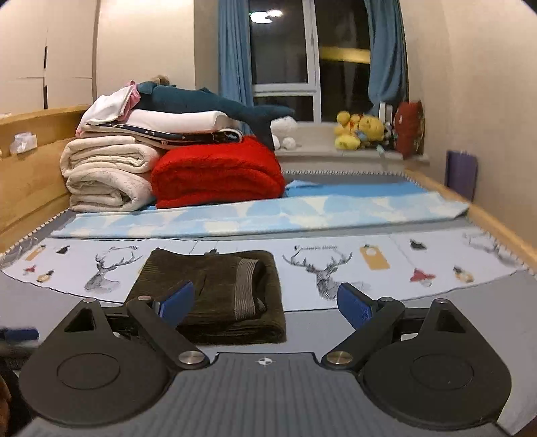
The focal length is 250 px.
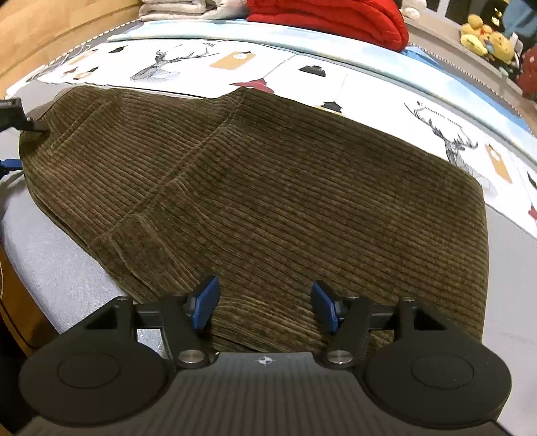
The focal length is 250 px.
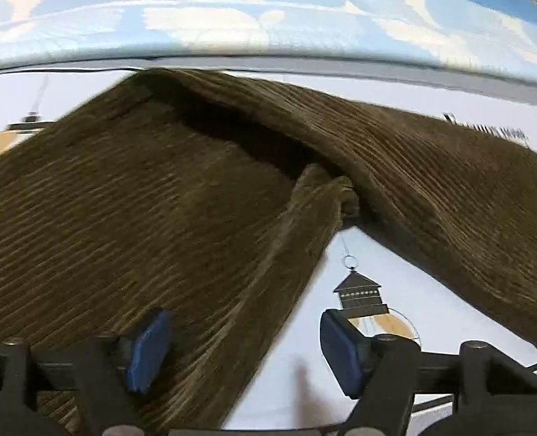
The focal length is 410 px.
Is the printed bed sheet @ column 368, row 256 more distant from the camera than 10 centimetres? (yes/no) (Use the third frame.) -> yes
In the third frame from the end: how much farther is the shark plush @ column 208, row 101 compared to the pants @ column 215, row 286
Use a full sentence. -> From the viewpoint, the shark plush @ column 208, row 101 is farther than the pants @ column 215, row 286 by approximately 54.5 centimetres.
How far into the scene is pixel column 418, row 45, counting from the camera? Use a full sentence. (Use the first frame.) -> The image puts pixel column 418, row 45 at a depth of 120.3 centimetres.
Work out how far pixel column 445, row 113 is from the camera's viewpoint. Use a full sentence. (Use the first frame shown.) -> The image puts pixel column 445, row 113 at a depth of 115.9 centimetres.
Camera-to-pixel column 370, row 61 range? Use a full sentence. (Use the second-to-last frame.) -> From the lens, pixel column 370, row 61 is about 50.5 centimetres away.
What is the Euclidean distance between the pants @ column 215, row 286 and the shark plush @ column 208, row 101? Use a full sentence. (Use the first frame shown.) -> The shark plush @ column 208, row 101 lies at a distance from the pants @ column 215, row 286 of about 88.0 centimetres.
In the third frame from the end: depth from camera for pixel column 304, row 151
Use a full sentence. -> The image puts pixel column 304, row 151 at a depth of 137.6 centimetres.
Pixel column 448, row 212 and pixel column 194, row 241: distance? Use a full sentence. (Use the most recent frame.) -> The distance separating pixel column 448, row 212 and pixel column 194, row 241 is roughly 16.1 centimetres.
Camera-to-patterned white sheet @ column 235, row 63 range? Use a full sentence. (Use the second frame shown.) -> The patterned white sheet @ column 235, row 63 is at a depth of 44.6 centimetres.
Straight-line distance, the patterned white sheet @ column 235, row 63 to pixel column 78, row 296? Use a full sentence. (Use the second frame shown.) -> The actual distance between the patterned white sheet @ column 235, row 63 and pixel column 78, row 296 is close to 50.2 centimetres.
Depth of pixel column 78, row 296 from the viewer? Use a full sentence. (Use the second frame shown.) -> From the lens, pixel column 78, row 296 is about 16.7 centimetres away.
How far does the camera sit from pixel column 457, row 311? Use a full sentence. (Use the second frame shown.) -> Measured from the camera, pixel column 457, row 311 is 14.5 centimetres away.
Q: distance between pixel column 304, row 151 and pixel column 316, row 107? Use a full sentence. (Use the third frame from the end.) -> The distance from pixel column 304, row 151 to pixel column 316, row 107 is 103.2 centimetres.
